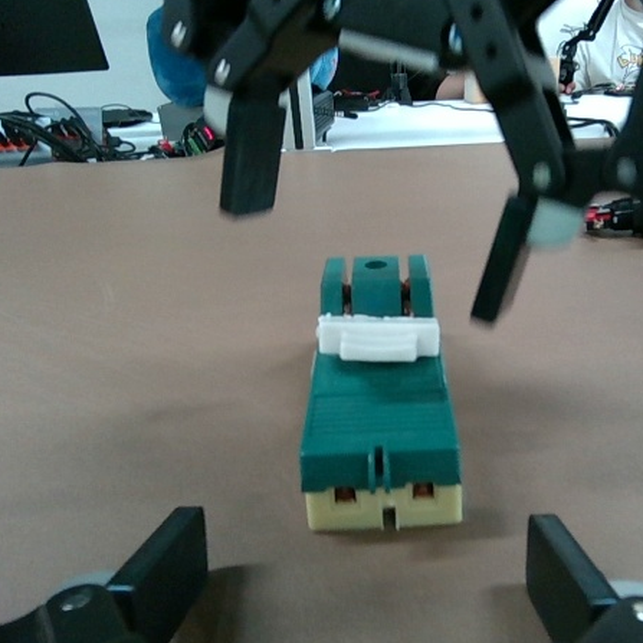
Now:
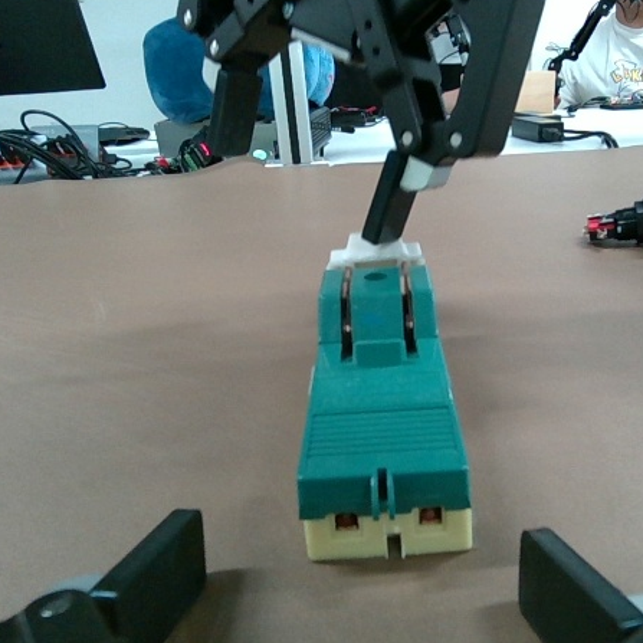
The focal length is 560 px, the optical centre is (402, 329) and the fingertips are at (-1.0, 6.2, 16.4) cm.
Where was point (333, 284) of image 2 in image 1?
[335, 271]
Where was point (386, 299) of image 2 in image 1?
[385, 287]
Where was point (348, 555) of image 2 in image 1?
[346, 527]
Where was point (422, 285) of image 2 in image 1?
[420, 273]
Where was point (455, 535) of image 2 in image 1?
[445, 509]
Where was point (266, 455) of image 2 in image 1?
[271, 434]
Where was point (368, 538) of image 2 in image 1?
[365, 511]
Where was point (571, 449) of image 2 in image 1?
[558, 431]
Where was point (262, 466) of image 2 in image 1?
[266, 445]
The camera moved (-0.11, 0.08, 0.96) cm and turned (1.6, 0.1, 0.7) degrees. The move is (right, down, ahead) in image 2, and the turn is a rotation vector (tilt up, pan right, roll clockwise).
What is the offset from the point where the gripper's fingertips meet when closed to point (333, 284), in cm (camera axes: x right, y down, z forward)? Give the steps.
Match in image 1: (335, 271)
Lens distortion: small
Without the rotation = (335, 271) rotated by (-1.6, -0.1, -0.7) degrees = (334, 288)
Parallax in y = 288 − 284 = 4 px, too small to triangulate
Estimated depth ≈ 20.3 cm
Right of the camera = (x − centre x) × depth / focal length = (333 − 402) × 20.3 / 560 = -2.5 cm
Down from the camera = (y − centre y) × depth / focal length = (284 − 329) × 20.3 / 560 = -1.6 cm
Offset = (right, down, depth) − fingertips = (-2.5, -1.6, 20.3) − (-1.0, 6.2, 16.4) = (-1.5, -7.8, 3.9) cm
Is that point where the fingertips would close? no
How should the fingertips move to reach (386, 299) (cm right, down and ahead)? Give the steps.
Match in image 1: (385, 287)
Lens distortion: small
Without the rotation = (385, 287) rotated by (-1.6, -0.1, -0.7) degrees = (384, 303)
Parallax in y = 303 − 299 = 4 px, too small to triangulate
Estimated depth ≈ 19.2 cm
Right of the camera = (x − centre x) × depth / focal length = (386 − 402) × 19.2 / 560 = -0.5 cm
Down from the camera = (y − centre y) × depth / focal length = (299 − 329) × 19.2 / 560 = -1.0 cm
Offset = (right, down, depth) − fingertips = (-0.5, -1.0, 19.2) − (-1.0, 6.2, 16.4) = (0.5, -7.2, 2.8) cm
Is that point where the fingertips would close? no
